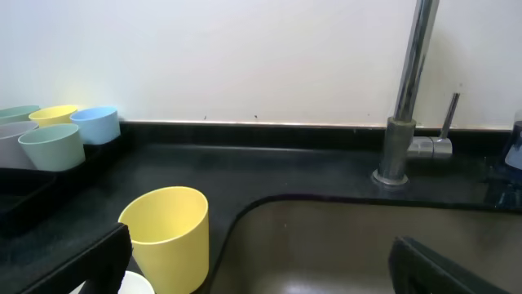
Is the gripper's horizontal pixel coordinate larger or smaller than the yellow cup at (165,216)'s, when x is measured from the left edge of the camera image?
Larger.
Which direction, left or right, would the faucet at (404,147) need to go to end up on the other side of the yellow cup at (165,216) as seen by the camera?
Left.
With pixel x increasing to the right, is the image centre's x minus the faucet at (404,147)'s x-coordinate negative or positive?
Negative.
